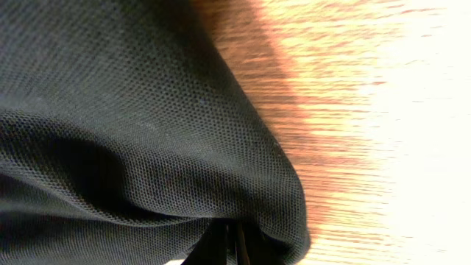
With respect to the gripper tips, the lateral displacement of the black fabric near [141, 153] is 0.030 meters left.
